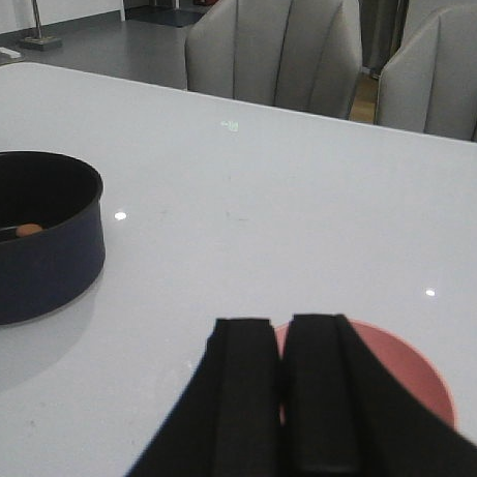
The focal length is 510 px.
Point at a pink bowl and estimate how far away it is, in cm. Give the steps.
Position in the image: (409, 365)
Edge pixels: (365, 322), (455, 412)
Apparent size = √((455 − 365)² + (412 − 322)²) = 127 px
Actual size ≈ 8.1 cm
Distance = focal length × actual size / apparent size = 510 × 8.1 / 127 = 32.5 cm
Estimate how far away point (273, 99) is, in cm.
145.4
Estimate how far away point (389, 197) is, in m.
0.663
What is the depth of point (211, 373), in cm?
9.2
